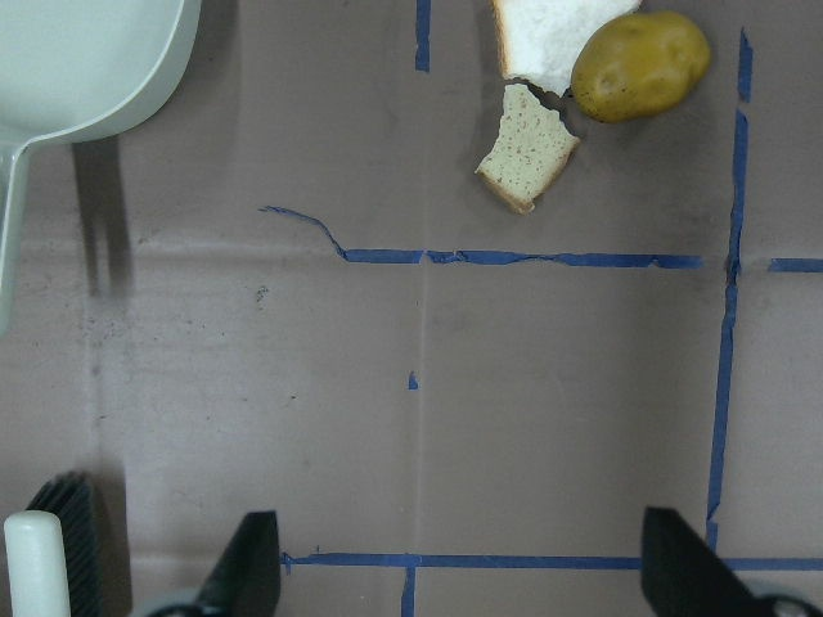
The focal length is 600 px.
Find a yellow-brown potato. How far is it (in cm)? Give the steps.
Location: (644, 61)
Edges: (573, 78), (710, 51)
Apparent size = sqrt((710 - 573)^2 + (78 - 51)^2) = 140 px
Physical size: about 8.9 cm
Depth = focal length * physical size / apparent size = 600 * 8.9 / 140 = 38.1 cm
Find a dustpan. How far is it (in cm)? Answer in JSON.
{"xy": [90, 67], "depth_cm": 43.0}
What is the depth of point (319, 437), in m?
0.462
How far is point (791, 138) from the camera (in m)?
0.441
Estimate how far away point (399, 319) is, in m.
0.453
